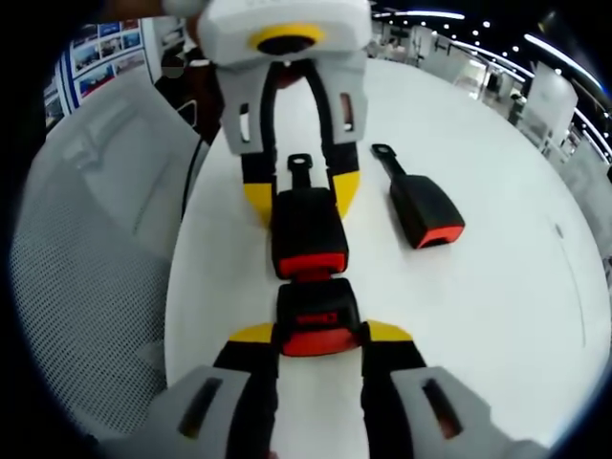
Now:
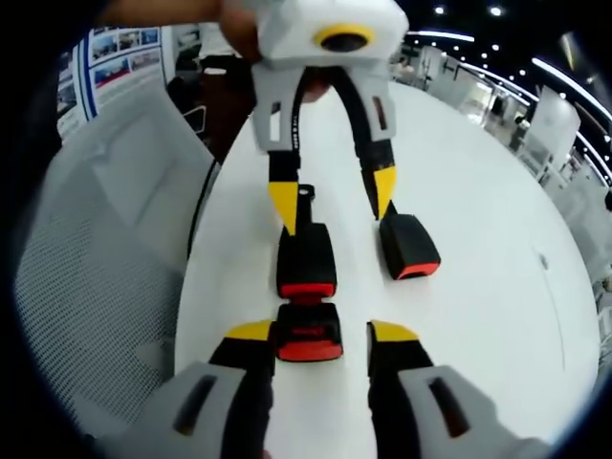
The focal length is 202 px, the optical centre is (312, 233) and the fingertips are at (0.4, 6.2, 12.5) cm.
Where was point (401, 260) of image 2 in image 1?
[421, 224]
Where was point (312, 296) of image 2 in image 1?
[319, 272]
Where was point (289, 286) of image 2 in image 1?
[291, 260]
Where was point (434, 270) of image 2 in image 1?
[458, 235]
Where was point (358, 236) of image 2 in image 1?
[367, 200]
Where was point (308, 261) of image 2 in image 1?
[310, 233]
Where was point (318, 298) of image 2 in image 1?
[328, 275]
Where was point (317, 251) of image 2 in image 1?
[321, 218]
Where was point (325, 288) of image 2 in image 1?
[335, 258]
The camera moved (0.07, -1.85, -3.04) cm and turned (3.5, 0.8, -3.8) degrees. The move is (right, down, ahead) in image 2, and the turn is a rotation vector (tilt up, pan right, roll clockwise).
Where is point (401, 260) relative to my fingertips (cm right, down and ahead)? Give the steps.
In image 1: (421, 224)
Lens distortion: too large to triangulate
Depth ≈ 17.3 cm
Right of the camera ≈ 8.2 cm
Down from the camera ≈ 2.5 cm
From the fingertips = (right, down, depth) − fingertips = (8.2, 2.5, 17.3) − (0.4, 6.2, 12.5) = (7.8, -3.7, 4.8) cm
Between the fingers? no
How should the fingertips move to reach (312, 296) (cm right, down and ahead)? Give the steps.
In image 1: (319, 272)
Lens distortion: too large to triangulate
Depth ≈ 16.1 cm
Right of the camera ≈ 0.0 cm
Down from the camera ≈ 5.2 cm
From the fingertips = (right, down, depth) − fingertips = (0.0, 5.2, 16.1) − (0.4, 6.2, 12.5) = (-0.4, -1.0, 3.6) cm
Between the fingers? no
